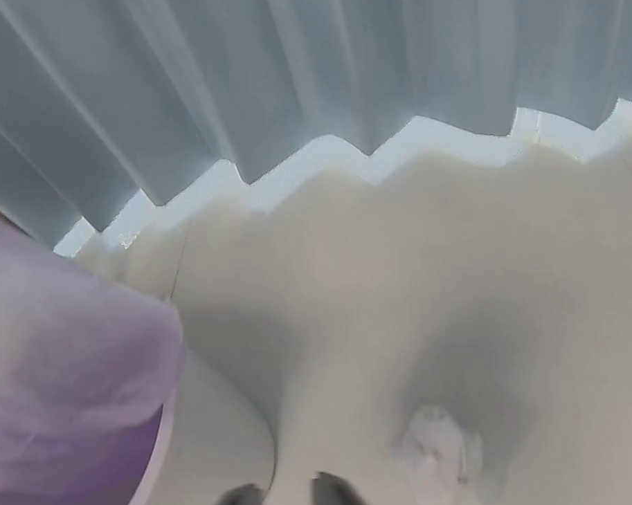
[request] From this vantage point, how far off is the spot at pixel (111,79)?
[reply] 50 centimetres
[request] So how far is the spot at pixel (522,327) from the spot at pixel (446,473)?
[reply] 21 centimetres
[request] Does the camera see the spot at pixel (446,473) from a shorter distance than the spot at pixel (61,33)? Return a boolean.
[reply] true
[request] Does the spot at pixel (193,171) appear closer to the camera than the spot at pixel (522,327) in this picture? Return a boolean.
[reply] false
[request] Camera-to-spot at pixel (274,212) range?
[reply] 64 centimetres
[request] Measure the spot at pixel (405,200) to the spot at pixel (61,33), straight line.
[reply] 58 centimetres
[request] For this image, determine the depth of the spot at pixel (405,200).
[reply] 57 centimetres
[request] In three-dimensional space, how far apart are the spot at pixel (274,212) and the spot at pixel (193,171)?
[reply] 19 centimetres
